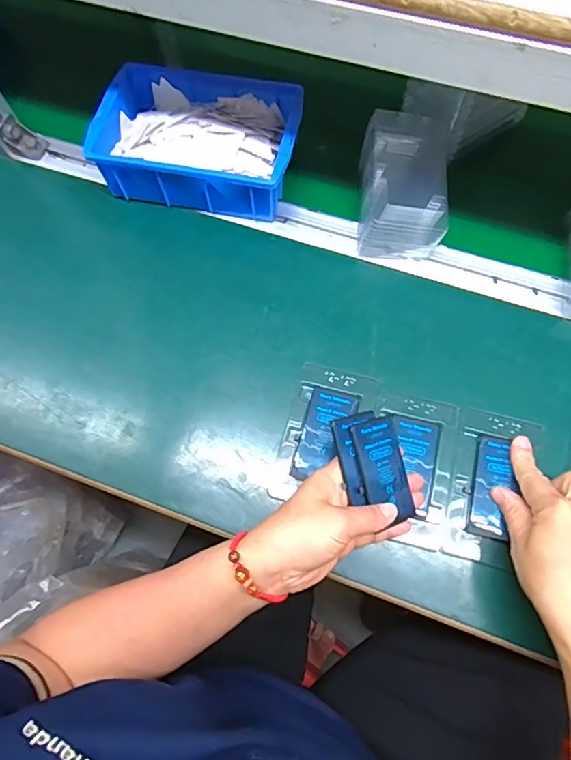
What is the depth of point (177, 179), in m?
0.49
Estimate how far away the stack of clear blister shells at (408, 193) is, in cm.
49.4
